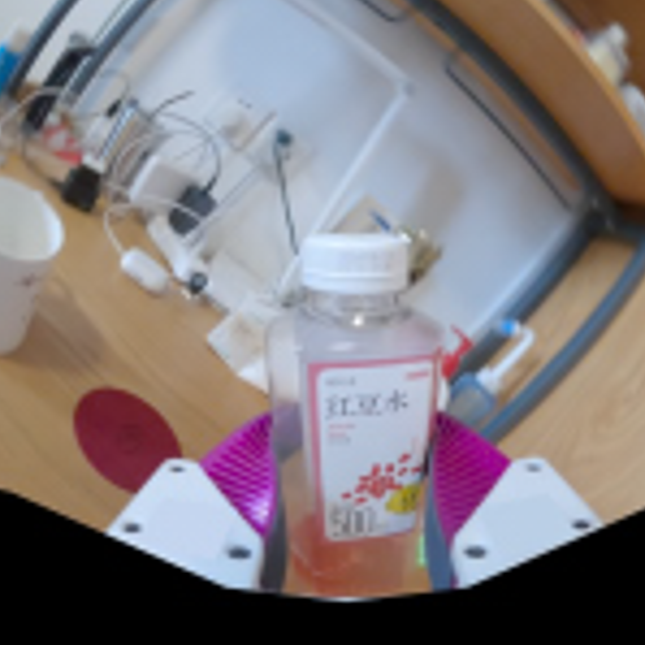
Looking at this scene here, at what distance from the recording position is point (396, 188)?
544mm

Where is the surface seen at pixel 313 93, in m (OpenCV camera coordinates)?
(-0.018, -0.340, 0.493)

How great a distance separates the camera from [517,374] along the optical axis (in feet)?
1.71

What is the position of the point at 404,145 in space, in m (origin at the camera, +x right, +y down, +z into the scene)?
(0.124, -0.266, 0.519)

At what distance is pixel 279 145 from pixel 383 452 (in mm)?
511

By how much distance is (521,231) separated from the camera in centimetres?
56.4

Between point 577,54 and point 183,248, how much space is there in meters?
0.52

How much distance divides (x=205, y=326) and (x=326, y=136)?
329 millimetres

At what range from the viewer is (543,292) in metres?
0.56

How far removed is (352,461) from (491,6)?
45.6 cm

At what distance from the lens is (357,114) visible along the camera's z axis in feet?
1.65

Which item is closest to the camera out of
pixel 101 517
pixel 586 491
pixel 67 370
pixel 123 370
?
pixel 101 517

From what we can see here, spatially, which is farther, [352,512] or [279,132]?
[279,132]

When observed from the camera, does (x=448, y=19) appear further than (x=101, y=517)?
Yes

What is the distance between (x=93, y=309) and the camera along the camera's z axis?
293 millimetres

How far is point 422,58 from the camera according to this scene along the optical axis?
46.5 cm

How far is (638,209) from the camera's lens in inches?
16.02

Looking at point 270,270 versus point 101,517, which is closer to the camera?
point 101,517

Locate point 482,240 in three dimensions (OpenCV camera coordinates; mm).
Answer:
(262, -129, 571)

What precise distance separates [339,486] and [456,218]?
535mm

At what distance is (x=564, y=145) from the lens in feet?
1.32

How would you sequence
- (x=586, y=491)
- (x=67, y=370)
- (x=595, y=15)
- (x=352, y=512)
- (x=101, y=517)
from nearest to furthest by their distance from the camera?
(x=352, y=512), (x=101, y=517), (x=67, y=370), (x=586, y=491), (x=595, y=15)

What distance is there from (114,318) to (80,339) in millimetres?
57
